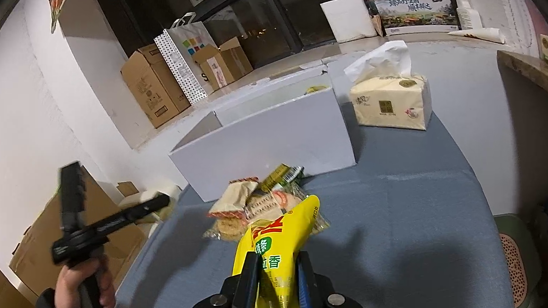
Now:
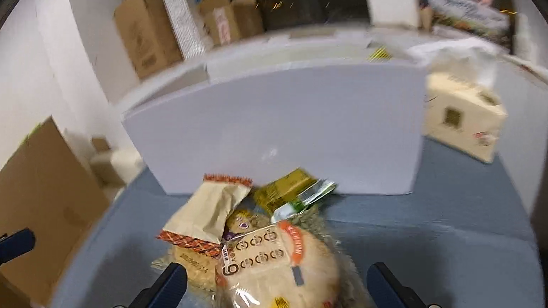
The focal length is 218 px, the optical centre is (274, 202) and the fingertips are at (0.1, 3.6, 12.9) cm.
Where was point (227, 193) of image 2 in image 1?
[244, 186]
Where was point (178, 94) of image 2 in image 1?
[206, 136]
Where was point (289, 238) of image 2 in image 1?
[279, 197]
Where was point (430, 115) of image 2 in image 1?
[372, 110]
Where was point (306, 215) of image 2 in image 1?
[289, 187]
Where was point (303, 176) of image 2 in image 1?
[284, 167]
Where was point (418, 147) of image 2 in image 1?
[349, 137]
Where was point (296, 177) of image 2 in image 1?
[280, 168]
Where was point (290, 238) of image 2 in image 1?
[279, 197]
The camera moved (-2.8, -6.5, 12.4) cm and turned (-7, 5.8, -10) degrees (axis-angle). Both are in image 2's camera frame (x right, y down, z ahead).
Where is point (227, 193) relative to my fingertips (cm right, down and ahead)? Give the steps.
Same point in image 1: (244, 186)
Lens distortion: small
With the camera's turn undone = (244, 186) rotated by (7, -5.8, 10) degrees = (226, 151)
Parallax in y = 151 - 193 = -42 px
Pixels from centre = 151 - 202 = -51 px
Depth = (focal length · move down - pixels from centre · move ahead) / parallax = (218 · (-6.5) - (-51) · 12.4) / (-42) = (-1417 - (-632.4)) / (-42) = -784.6 / (-42) = 18.7 cm
Right of the camera = (x - centre x) · depth / focal length = (227 - 274) · 18.7 / 218 = -4.0 cm
Down from the camera = (y - centre y) · depth / focal length = (193 - 202) · 18.7 / 218 = -0.8 cm
From the fingertips = (right, down, depth) - fingertips = (-4.0, -0.8, 18.7) - (0.1, 3.6, 12.9) = (-4.1, -4.4, 5.8) cm
Between the fingers? no
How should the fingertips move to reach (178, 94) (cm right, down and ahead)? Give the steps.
Same point in image 1: (206, 136)
Lens distortion: too large to triangulate
Depth by eye ≈ 14.8 cm
Right of the camera ≈ -7.8 cm
Down from the camera ≈ -8.7 cm
From the fingertips = (right, down, depth) - fingertips = (-7.8, -8.7, 14.8) - (0.1, 3.6, 12.9) = (-7.9, -12.3, 1.9) cm
Between the fingers? no
